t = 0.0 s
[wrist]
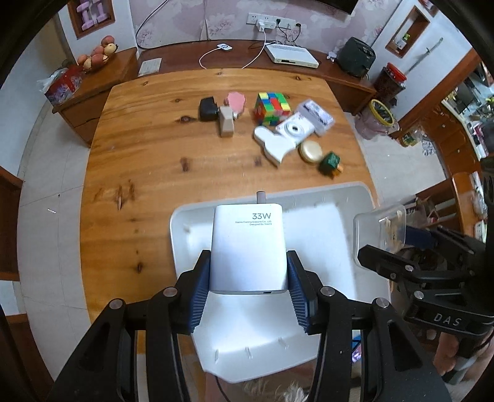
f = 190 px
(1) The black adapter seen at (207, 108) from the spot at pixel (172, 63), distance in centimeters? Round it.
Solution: 83 cm
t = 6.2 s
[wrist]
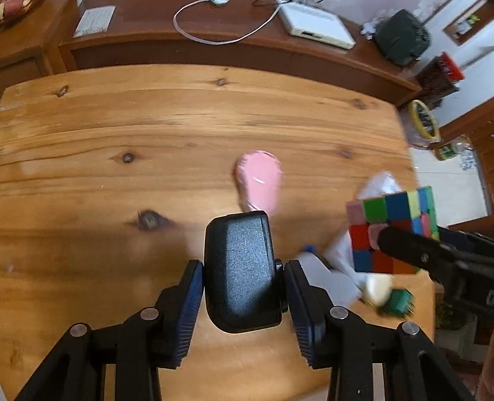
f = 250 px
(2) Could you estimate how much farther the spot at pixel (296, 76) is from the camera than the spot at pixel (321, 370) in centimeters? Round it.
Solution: 73 cm
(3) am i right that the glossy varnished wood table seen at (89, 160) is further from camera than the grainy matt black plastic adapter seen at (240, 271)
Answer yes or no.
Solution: yes
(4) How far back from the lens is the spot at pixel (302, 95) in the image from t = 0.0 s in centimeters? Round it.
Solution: 42 cm
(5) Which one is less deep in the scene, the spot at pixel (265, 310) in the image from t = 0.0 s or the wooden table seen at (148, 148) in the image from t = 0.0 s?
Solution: the spot at pixel (265, 310) in the image from t = 0.0 s
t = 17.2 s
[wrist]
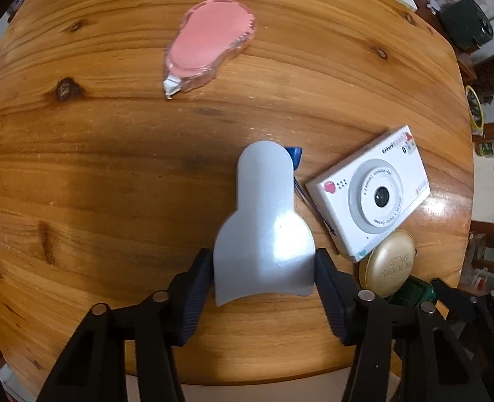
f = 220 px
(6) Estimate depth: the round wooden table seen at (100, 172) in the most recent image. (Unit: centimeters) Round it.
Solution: 11 cm
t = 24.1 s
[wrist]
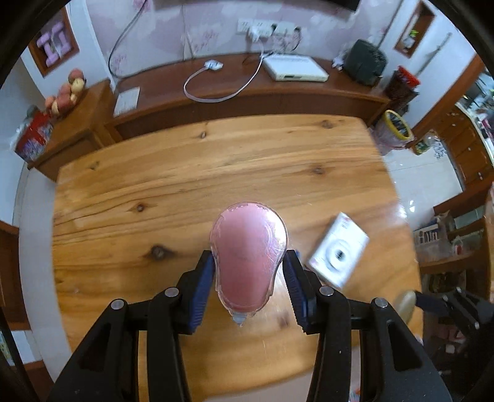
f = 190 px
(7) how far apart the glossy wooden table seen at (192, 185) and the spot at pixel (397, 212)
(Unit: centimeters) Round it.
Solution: 35 cm
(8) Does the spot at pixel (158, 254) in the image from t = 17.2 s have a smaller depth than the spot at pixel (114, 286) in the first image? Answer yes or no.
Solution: yes
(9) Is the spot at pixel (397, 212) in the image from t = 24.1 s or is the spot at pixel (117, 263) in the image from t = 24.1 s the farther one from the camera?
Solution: the spot at pixel (397, 212) in the image from t = 24.1 s
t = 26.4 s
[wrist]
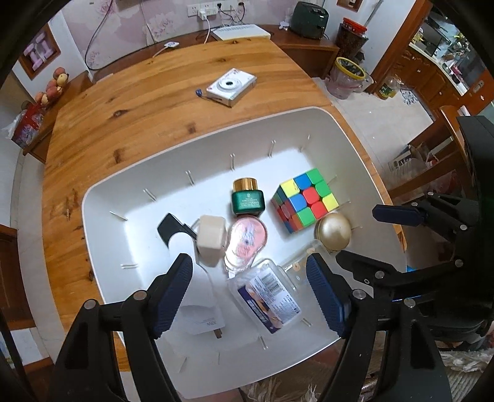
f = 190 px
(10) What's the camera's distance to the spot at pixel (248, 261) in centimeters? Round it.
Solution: 22 cm
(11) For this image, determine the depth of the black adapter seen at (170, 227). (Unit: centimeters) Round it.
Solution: 21 cm
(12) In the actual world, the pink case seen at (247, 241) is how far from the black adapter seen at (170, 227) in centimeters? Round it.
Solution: 9 cm
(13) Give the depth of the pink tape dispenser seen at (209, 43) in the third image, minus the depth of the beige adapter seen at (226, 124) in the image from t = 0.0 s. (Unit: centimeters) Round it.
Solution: -21 cm
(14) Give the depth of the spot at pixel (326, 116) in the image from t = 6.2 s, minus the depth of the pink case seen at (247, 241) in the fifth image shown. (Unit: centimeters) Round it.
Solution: 9 cm
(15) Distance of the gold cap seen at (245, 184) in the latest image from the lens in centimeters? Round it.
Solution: 22 cm
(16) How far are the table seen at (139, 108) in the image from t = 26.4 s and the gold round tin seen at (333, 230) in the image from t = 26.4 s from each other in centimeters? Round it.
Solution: 38 cm
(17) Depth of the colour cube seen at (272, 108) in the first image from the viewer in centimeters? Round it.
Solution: 32 cm
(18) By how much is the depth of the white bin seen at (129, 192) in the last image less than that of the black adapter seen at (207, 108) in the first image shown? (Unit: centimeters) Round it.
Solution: 14 cm
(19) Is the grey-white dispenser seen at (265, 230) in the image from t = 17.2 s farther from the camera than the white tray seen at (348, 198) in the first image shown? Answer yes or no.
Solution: no
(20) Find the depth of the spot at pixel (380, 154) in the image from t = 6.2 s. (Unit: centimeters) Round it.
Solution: 33 cm
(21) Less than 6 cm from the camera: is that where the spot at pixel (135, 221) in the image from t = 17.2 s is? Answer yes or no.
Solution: no
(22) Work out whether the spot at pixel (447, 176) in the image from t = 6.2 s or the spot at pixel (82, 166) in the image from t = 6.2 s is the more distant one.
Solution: the spot at pixel (447, 176) in the image from t = 6.2 s
